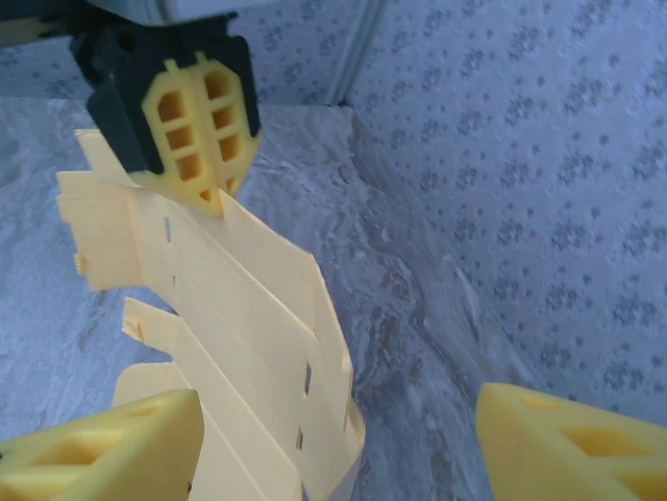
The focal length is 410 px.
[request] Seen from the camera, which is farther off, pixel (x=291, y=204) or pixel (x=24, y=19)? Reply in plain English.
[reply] It's pixel (x=291, y=204).
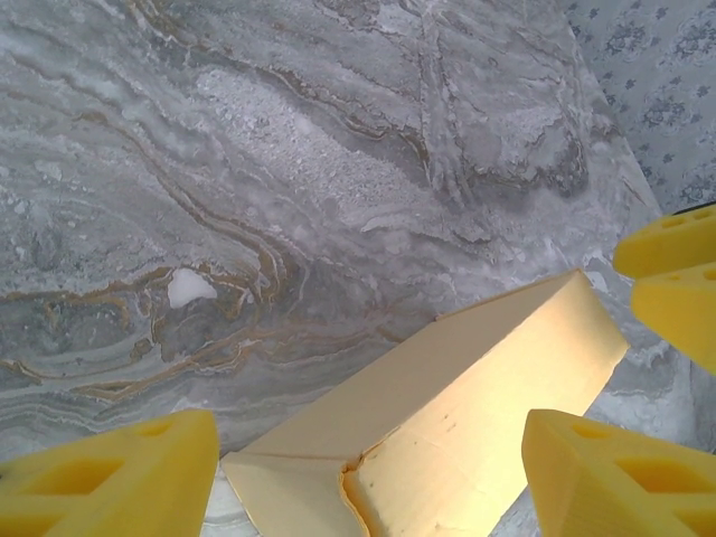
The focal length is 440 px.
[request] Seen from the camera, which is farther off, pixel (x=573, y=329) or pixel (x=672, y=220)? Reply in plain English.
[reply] It's pixel (x=672, y=220).
